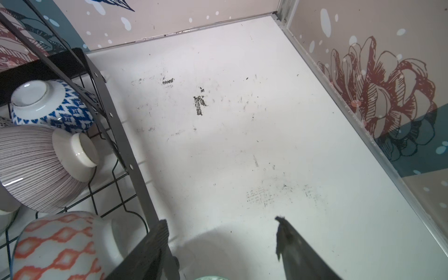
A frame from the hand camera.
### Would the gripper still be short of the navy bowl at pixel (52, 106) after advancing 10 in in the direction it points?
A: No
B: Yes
A: No

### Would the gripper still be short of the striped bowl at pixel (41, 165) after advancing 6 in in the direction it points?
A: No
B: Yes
A: No

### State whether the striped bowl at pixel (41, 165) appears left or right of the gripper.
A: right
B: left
B: left

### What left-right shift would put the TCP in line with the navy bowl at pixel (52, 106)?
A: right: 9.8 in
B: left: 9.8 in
B: left: 9.8 in

